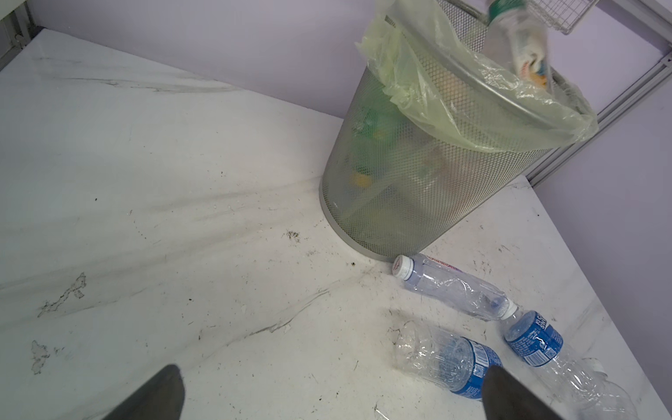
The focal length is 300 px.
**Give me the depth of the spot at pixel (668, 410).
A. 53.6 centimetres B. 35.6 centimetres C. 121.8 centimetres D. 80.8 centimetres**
A

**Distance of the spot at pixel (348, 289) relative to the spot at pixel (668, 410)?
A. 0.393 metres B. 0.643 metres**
B

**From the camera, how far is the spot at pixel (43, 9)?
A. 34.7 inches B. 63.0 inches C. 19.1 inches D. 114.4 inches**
C

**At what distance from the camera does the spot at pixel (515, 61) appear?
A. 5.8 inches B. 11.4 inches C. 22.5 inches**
B

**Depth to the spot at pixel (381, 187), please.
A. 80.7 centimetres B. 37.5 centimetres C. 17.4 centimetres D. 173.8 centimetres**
B

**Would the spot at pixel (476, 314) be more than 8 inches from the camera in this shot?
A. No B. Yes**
B

